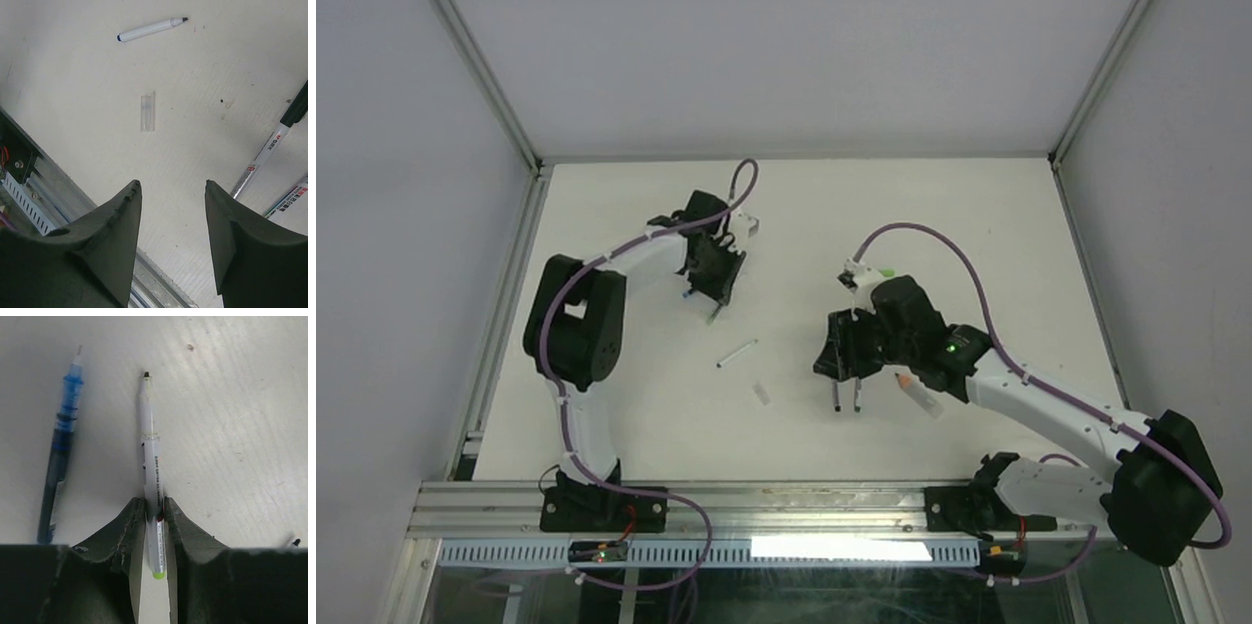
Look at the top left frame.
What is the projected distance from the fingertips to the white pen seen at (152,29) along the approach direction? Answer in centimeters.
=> That'd be 19.3 cm.
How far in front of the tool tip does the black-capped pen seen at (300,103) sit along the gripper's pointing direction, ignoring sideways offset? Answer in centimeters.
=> 8.1 cm forward.
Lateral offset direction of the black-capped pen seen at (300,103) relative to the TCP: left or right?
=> Right, as far as I can tell.
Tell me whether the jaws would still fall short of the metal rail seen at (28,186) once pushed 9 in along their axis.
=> No
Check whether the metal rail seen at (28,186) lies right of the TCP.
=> No
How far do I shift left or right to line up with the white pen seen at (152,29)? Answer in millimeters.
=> It's 24 mm to the left.
